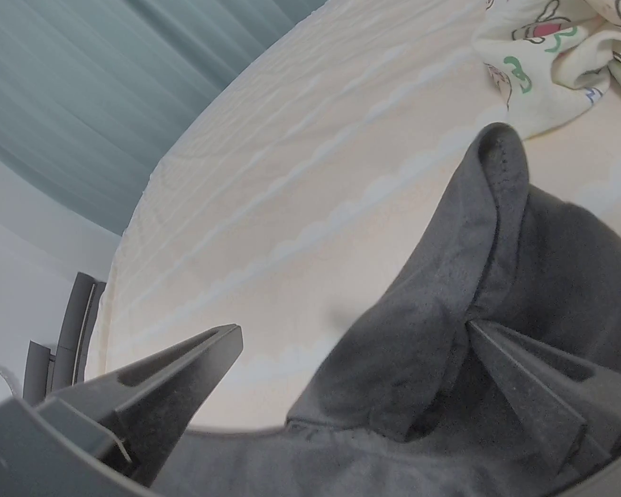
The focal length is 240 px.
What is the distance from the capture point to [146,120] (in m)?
1.19

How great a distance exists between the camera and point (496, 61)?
7.9 centimetres

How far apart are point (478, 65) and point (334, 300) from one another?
0.634ft

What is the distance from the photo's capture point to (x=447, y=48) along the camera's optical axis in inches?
5.73

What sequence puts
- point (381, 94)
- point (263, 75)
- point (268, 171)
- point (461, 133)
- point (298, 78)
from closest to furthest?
point (461, 133)
point (381, 94)
point (268, 171)
point (298, 78)
point (263, 75)

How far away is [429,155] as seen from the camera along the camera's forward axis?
0.13 m

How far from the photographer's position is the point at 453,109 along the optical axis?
4.95 inches

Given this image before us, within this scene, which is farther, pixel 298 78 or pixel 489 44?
pixel 298 78

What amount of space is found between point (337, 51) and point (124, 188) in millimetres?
1954

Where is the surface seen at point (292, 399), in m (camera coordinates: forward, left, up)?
(0.134, 0.012, -0.087)

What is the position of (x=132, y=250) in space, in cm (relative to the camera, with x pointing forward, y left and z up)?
(64.1, 51.3, -2.1)

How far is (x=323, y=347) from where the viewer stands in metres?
0.13

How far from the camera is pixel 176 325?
0.27m

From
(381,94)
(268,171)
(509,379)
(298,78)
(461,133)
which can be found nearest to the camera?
(509,379)

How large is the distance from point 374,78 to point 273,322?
0.23 metres

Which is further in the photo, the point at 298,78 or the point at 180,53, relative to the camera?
the point at 180,53

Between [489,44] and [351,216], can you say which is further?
[351,216]

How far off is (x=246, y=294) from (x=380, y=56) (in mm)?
270

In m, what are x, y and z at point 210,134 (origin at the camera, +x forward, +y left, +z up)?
(0.551, 0.255, 0.271)

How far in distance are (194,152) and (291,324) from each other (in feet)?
1.96

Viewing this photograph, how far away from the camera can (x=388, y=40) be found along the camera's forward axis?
0.21 metres

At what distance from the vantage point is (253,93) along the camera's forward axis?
471 mm

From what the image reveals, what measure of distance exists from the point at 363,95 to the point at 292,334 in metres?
0.21
